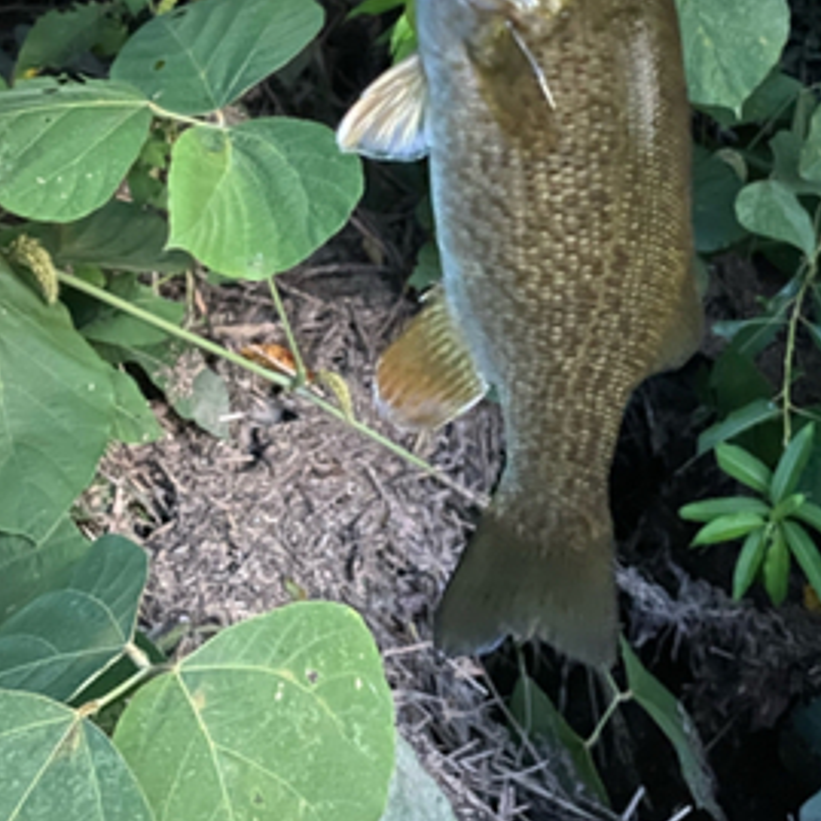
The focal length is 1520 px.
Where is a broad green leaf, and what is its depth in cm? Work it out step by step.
Pixel: (218, 47)
Edge pixels: (117, 80), (321, 10)
Size in the image = √((321 - 117)² + (80 - 10)²) = 216 px
Real size ≈ 5.3 cm
Distance = focal length · real size / size in the image = 1520 · 5.3 / 216 = 37.3 cm
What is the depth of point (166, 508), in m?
0.45
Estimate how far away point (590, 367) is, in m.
0.36
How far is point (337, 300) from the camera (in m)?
0.52
